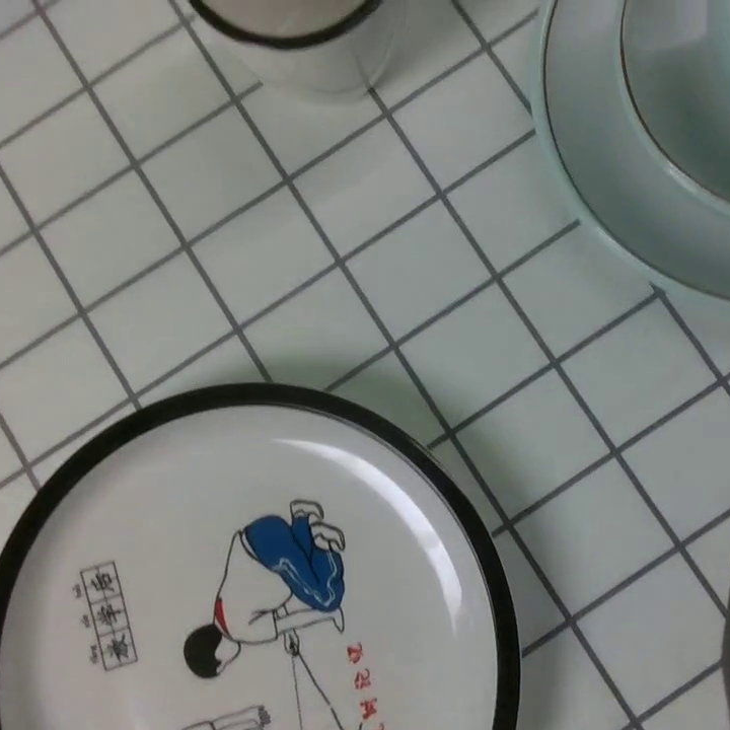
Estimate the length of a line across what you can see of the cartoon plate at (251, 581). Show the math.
Real span ≈ 17.5 cm
Opposite edges: (0, 557), (496, 557)
Span in pixels = 496 - 0 = 496 px
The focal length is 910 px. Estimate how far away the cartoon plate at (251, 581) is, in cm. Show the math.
Depth = focal length * real span / span in pixels = 910 * 17.5 / 496 = 32.1 cm
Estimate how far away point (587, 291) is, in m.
0.350
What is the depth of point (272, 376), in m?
0.352
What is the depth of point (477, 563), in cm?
31.7
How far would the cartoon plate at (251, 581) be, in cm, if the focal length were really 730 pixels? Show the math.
Depth = focal length * real span / span in pixels = 730 * 17.5 / 496 = 25.8 cm
